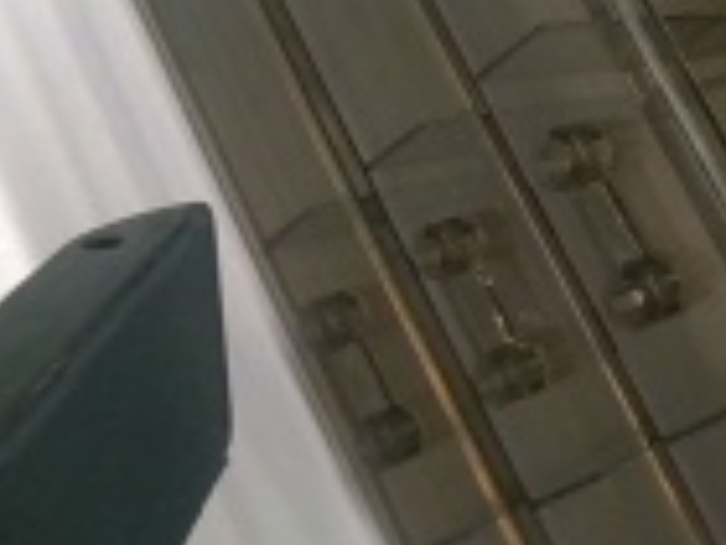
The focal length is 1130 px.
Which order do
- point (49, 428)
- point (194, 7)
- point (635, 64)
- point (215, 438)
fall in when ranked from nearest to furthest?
point (49, 428)
point (215, 438)
point (635, 64)
point (194, 7)

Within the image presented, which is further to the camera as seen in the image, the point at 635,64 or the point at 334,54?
the point at 334,54

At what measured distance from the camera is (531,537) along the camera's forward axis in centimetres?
20.7

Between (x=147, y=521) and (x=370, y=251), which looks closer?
(x=147, y=521)

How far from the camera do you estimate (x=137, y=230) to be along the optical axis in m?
0.10

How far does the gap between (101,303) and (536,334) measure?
126 mm

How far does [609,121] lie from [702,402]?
1.89 inches

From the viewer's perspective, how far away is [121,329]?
8.2 cm

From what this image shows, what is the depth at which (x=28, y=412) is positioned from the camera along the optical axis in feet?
0.23

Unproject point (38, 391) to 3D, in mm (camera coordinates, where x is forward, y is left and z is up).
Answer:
(72, 19, -7)

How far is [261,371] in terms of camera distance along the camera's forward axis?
0.769ft

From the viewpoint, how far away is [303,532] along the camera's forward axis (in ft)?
0.73

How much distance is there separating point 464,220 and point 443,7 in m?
0.04

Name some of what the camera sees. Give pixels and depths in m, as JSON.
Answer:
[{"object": "drawer box", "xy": [598, 324], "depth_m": 0.188}]

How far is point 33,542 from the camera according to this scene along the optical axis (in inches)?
2.79

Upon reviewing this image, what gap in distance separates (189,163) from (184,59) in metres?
0.02

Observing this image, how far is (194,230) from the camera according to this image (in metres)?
0.10

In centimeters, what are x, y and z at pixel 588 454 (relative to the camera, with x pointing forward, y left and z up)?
(19.5, -4.0, -3.2)
